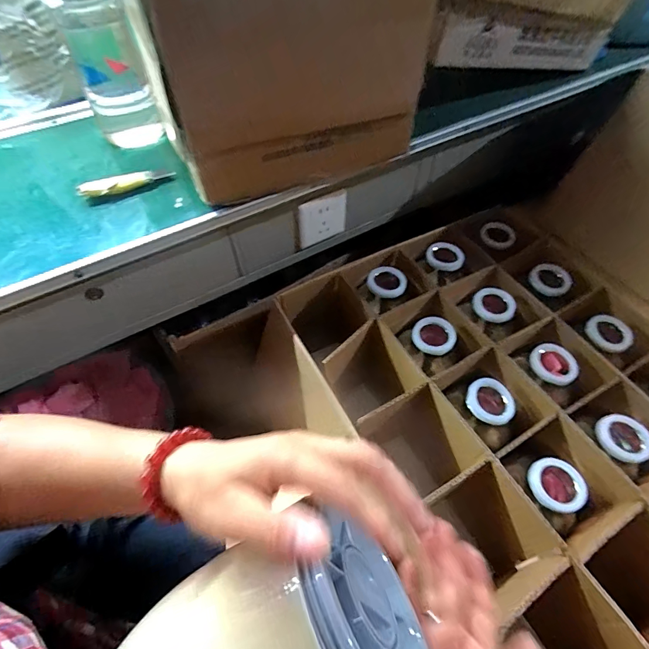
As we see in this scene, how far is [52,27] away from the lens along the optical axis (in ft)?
1.759

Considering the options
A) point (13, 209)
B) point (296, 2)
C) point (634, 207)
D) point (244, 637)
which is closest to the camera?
point (244, 637)

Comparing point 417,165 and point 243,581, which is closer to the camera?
point 243,581

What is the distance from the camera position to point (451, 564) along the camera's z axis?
1.006 ft

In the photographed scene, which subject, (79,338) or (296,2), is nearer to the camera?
(296,2)

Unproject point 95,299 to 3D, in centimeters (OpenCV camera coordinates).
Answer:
(-28.7, -3.1, 49.1)

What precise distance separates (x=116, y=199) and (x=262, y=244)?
0.195 m

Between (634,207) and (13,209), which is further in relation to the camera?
(634,207)

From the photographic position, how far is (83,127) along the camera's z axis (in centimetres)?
59.0

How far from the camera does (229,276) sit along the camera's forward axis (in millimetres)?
585

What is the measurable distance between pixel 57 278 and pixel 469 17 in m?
0.594

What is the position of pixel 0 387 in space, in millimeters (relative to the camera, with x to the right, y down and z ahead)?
(-417, 81, 505)

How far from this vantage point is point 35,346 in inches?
19.57

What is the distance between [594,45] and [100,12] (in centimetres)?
77.3

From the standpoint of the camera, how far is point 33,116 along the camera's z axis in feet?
1.966

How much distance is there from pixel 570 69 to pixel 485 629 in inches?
33.29

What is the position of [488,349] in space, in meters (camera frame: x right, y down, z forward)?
(0.217, 0.033, 0.521)

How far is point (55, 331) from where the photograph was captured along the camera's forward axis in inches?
19.62

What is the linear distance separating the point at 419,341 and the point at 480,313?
10.3 cm

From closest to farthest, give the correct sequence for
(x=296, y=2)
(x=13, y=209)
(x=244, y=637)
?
(x=244, y=637) < (x=296, y=2) < (x=13, y=209)

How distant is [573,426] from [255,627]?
16.00 inches

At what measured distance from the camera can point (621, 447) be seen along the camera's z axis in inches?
18.48

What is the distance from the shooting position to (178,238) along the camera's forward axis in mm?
465
